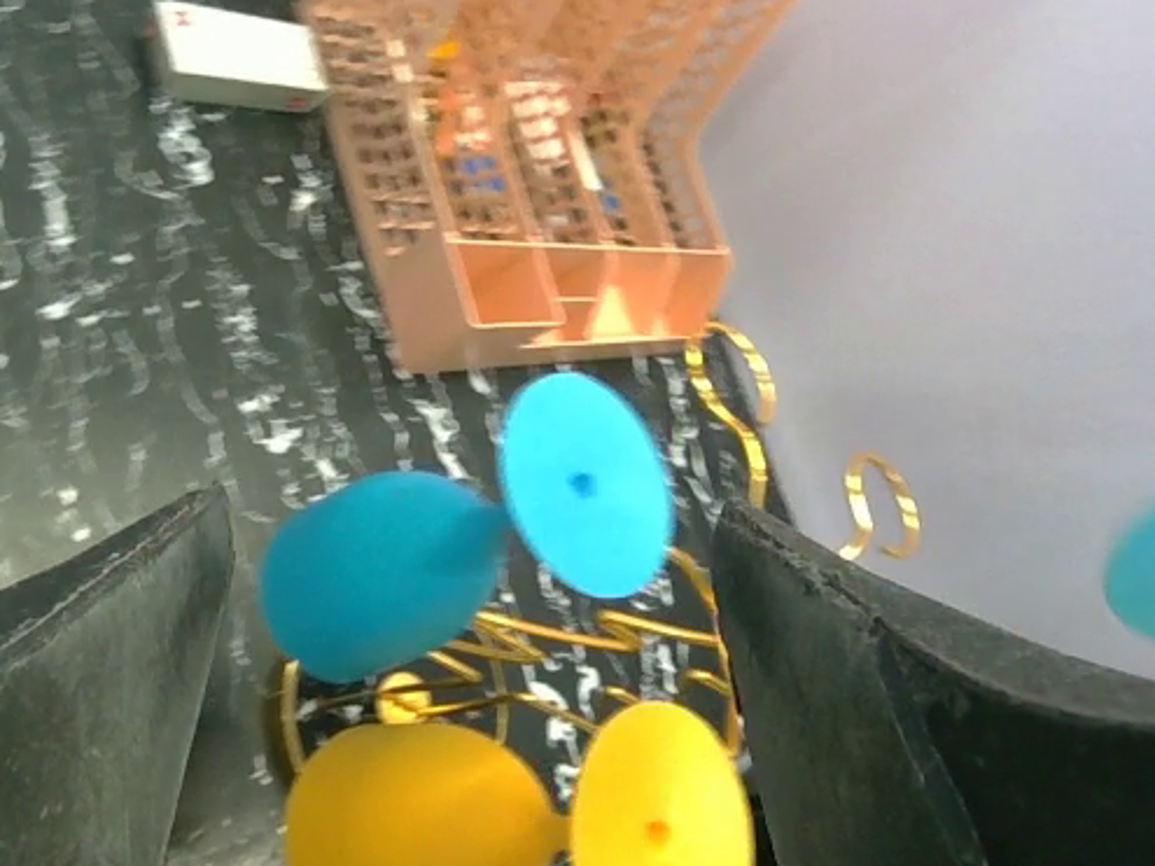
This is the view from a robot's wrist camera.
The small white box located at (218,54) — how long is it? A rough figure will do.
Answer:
118 mm or so.
